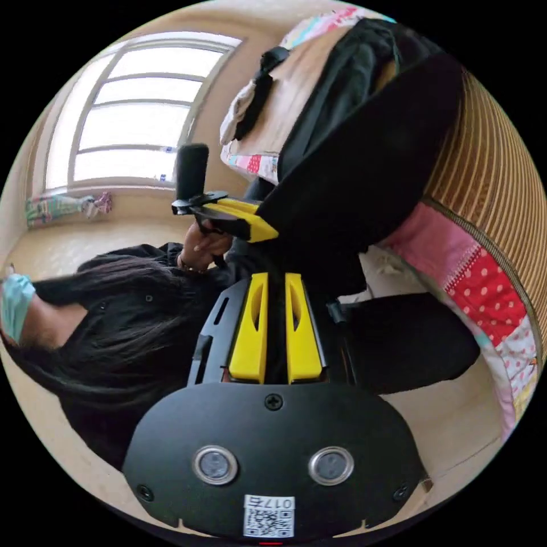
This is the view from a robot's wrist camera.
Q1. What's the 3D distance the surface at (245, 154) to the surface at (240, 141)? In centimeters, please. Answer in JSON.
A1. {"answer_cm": 15.1}

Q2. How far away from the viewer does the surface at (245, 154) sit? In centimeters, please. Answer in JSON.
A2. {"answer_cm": 53.4}

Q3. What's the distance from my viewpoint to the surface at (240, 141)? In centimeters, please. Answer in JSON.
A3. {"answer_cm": 57.9}

